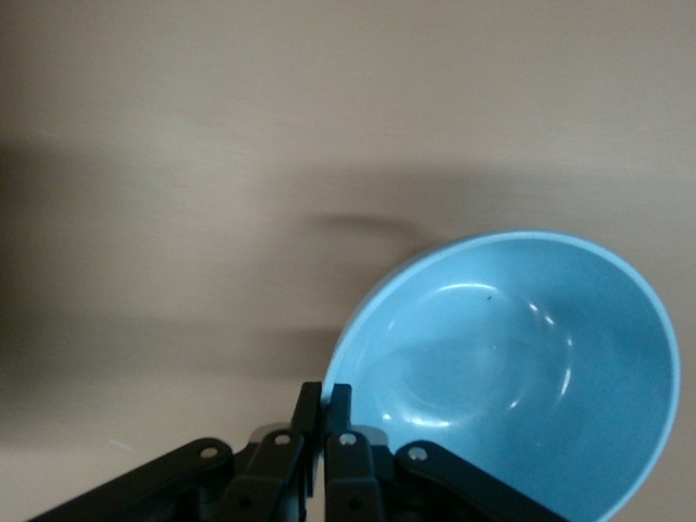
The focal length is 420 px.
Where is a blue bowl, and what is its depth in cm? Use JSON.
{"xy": [518, 350], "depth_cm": 18.4}
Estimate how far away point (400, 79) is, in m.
0.20
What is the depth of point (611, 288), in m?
0.15
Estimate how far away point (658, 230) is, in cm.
22.0
